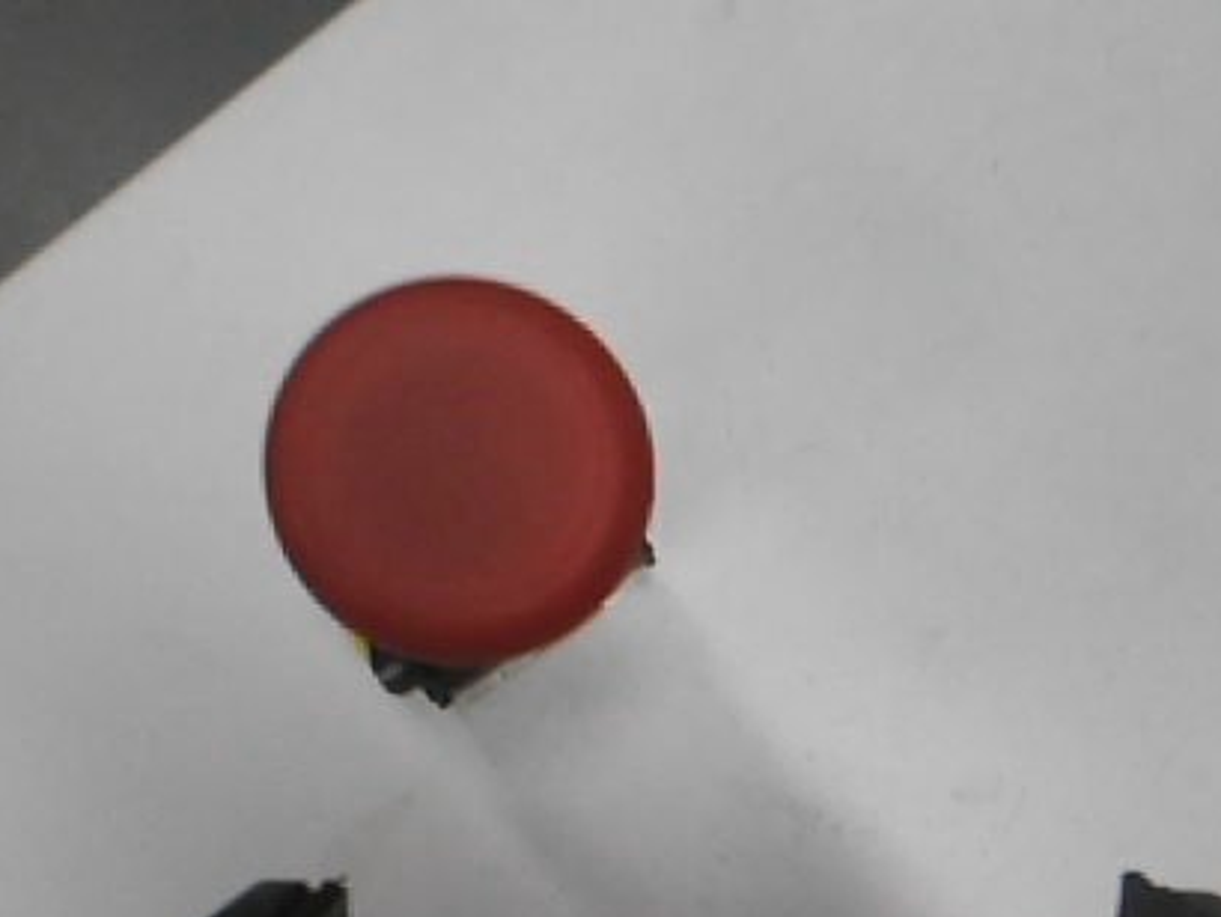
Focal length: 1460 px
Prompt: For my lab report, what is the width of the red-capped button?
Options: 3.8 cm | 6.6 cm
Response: 3.8 cm

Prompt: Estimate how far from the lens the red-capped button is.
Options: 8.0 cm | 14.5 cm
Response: 14.5 cm

